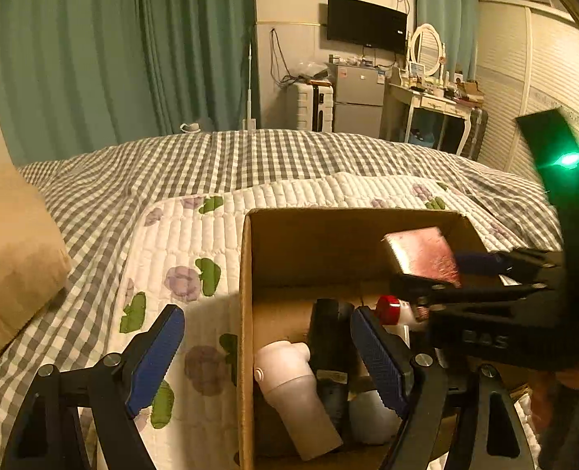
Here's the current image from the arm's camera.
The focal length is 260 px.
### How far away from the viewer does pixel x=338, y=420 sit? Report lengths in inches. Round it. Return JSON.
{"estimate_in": 7}

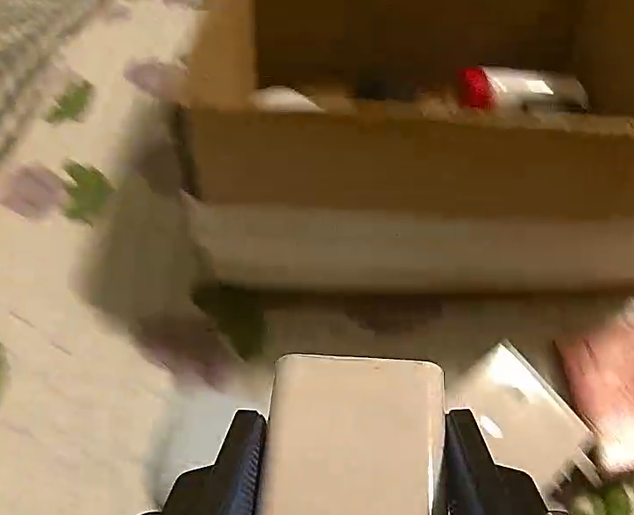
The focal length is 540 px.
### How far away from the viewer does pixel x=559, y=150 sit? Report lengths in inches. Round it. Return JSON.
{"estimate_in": 6}

